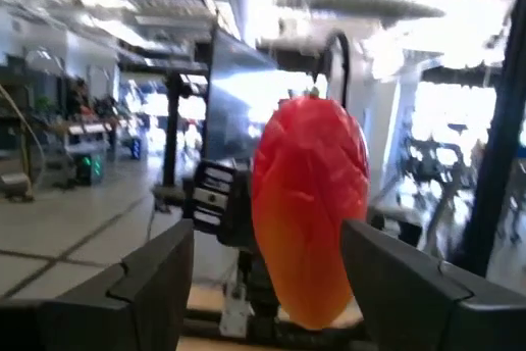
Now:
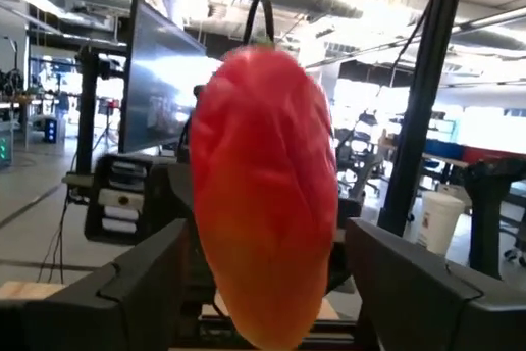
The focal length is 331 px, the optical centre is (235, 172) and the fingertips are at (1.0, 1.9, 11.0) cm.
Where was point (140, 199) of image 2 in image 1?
[224, 198]
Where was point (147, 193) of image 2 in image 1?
[230, 194]
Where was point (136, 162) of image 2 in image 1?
[223, 169]
